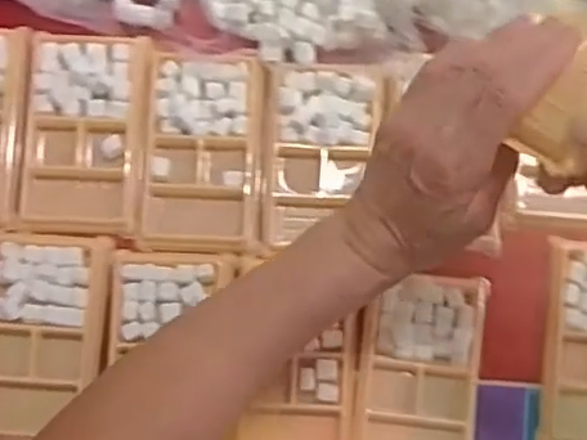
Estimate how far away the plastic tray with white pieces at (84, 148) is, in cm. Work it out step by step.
Opposite edges: (93, 37), (75, 232)
Actual span ≈ 13.3 cm
Apparent span = √((93 - 75)² + (232 - 37)²) = 196 px
Focal length ≈ 730 px
Distance from the camera = focal length × actual span / apparent span = 730 × 13.3 / 196 = 49.5 cm
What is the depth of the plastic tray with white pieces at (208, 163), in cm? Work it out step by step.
Opposite edges: (203, 55), (194, 250)
Actual span ≈ 13.3 cm
Apparent span = √((203 - 194)² + (250 - 55)²) = 195 px
Distance from the camera = focal length × actual span / apparent span = 730 × 13.3 / 195 = 49.8 cm
